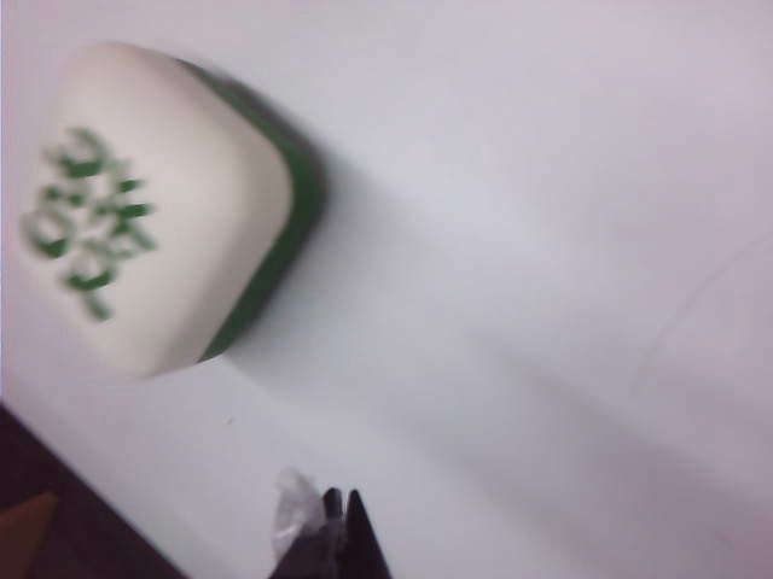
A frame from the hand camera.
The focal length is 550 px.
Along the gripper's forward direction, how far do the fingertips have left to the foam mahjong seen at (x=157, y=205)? about 96 millimetres
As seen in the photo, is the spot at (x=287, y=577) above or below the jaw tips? below
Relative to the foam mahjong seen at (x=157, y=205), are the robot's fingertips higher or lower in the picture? lower
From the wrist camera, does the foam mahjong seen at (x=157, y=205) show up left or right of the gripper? left
